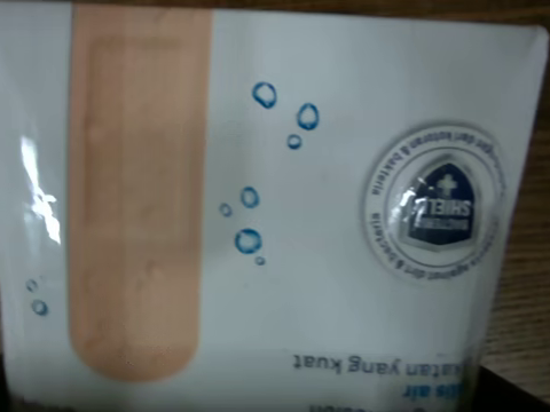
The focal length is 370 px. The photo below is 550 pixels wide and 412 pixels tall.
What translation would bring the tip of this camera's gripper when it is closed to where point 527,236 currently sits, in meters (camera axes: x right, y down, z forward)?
(0.075, -0.027, 0.009)

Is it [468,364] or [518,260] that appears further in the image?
[518,260]

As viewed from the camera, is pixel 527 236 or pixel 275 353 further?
pixel 527 236

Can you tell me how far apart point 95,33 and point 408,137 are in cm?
4.5

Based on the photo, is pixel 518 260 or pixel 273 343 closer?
pixel 273 343

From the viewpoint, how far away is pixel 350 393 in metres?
0.058

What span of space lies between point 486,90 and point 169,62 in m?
0.044

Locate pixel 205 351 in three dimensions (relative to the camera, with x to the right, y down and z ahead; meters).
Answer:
(-0.010, 0.022, 0.055)

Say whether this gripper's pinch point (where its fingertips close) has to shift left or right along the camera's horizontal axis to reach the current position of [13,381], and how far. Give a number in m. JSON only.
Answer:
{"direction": "left", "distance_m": 0.033}

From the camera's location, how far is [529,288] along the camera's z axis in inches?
4.15

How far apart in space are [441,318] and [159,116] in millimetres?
50

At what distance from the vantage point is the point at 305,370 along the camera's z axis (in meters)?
0.057

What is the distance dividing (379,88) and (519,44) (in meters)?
0.020

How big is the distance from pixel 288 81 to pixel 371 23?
1.4cm

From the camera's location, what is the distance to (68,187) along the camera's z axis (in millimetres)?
51

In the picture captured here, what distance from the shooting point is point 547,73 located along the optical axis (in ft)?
0.319

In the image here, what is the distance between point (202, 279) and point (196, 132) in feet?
0.069

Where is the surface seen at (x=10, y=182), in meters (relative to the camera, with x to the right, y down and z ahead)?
(-0.039, -0.003, 0.051)

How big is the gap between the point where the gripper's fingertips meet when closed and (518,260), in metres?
0.076

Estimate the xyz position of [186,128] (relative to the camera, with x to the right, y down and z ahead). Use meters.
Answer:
(-0.012, -0.011, 0.050)

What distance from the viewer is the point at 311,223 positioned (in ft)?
0.175

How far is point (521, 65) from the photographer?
0.176 feet

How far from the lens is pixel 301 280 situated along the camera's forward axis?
2.15 inches

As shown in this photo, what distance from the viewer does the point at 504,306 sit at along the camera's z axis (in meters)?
0.106
